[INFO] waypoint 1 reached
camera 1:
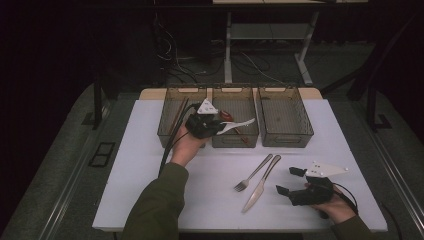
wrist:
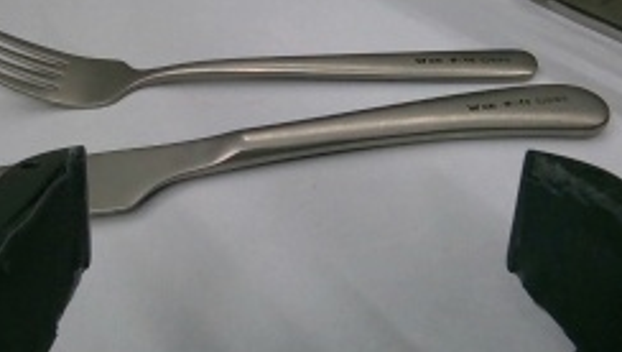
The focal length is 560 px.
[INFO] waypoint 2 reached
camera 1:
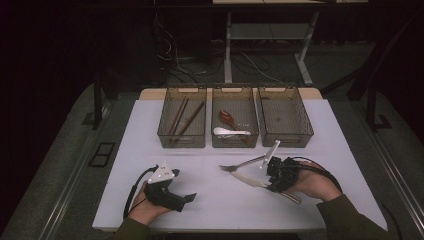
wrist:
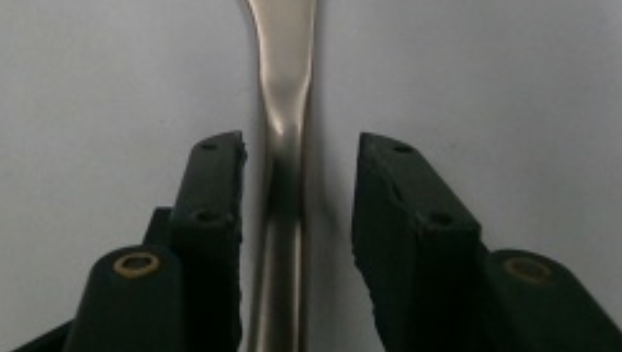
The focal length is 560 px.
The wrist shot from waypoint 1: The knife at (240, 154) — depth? 156 millimetres
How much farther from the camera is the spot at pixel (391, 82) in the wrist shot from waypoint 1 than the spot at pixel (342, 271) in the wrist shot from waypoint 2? 57 millimetres
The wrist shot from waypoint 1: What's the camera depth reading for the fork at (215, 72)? 177 millimetres
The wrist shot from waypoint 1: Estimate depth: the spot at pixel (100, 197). 148 millimetres
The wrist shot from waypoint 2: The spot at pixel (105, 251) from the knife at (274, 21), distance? 61 millimetres
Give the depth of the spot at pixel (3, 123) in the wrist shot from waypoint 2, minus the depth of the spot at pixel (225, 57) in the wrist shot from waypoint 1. -76 millimetres
